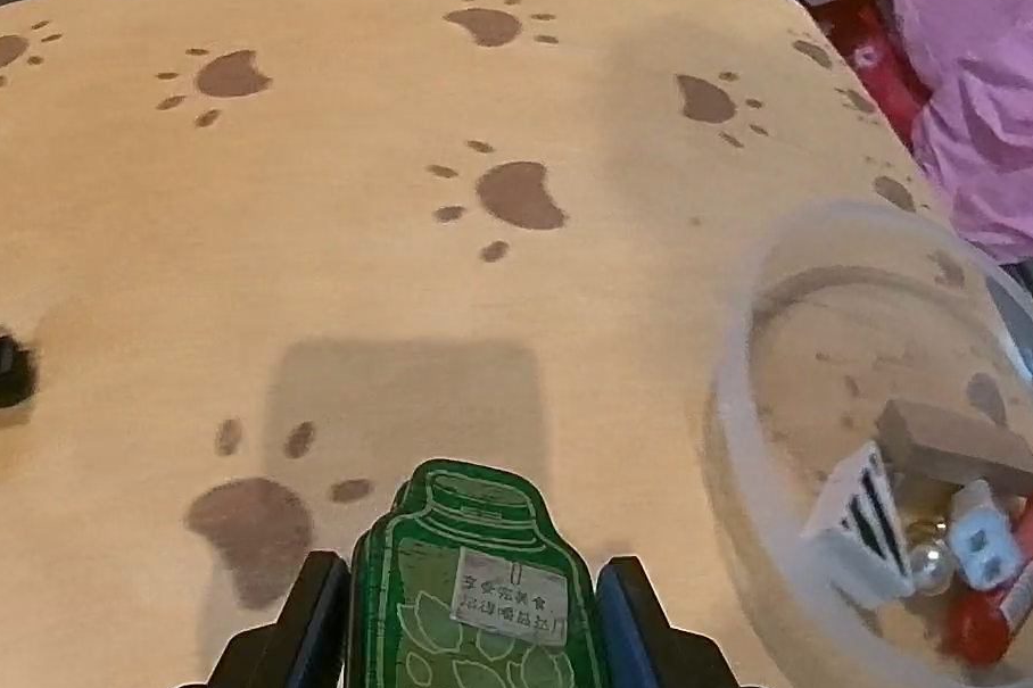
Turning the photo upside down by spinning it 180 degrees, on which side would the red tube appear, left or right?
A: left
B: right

A

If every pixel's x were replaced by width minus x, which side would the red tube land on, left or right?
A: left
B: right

A

